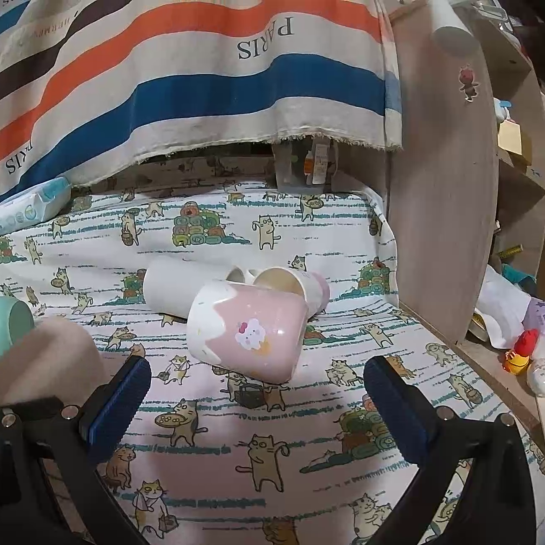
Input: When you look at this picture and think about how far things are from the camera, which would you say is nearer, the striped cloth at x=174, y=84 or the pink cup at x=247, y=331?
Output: the pink cup
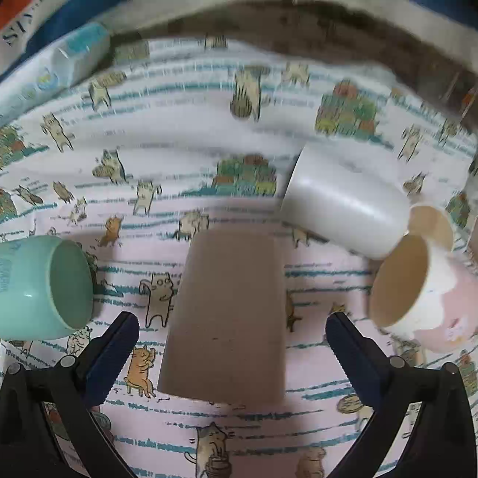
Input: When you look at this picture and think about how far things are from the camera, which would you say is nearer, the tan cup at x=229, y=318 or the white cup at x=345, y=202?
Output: the tan cup
